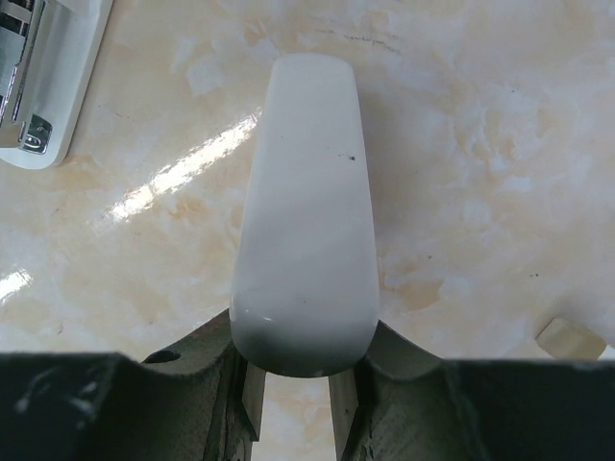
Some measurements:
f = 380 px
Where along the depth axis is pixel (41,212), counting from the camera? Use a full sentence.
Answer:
Measured from the camera, pixel (41,212) is 16.1cm away.
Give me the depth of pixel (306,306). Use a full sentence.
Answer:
From the viewpoint of this photo, pixel (306,306) is 7.3cm away.
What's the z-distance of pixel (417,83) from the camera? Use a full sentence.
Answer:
The image puts pixel (417,83) at a depth of 15.5cm.
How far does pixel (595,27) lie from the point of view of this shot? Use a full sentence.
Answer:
Relative to the camera, pixel (595,27) sits at a depth of 15.3cm.
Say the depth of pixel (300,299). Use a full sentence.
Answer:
In camera coordinates, pixel (300,299) has a depth of 7.4cm.
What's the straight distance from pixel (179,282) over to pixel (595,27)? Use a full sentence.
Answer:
As the crow flies, pixel (179,282) to pixel (595,27) is 20.7cm.
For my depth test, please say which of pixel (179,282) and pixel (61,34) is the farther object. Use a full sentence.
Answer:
Between pixel (61,34) and pixel (179,282), the one that lies farther from the camera is pixel (179,282).
